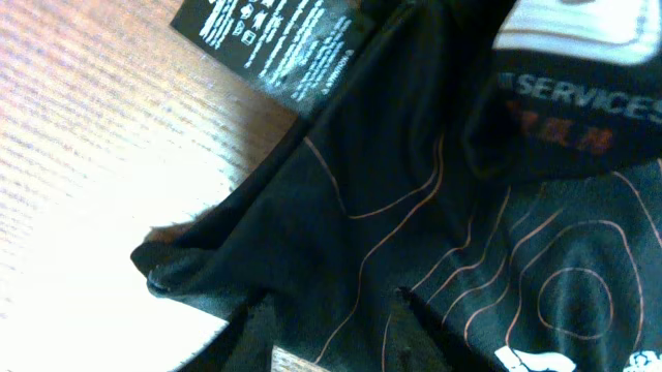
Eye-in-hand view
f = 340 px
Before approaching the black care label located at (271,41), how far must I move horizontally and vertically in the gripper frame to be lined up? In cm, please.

left by 1.6 cm, then up by 6.8 cm

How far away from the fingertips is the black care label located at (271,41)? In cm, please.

7.5 cm

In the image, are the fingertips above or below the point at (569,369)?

above

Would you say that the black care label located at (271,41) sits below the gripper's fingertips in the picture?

no

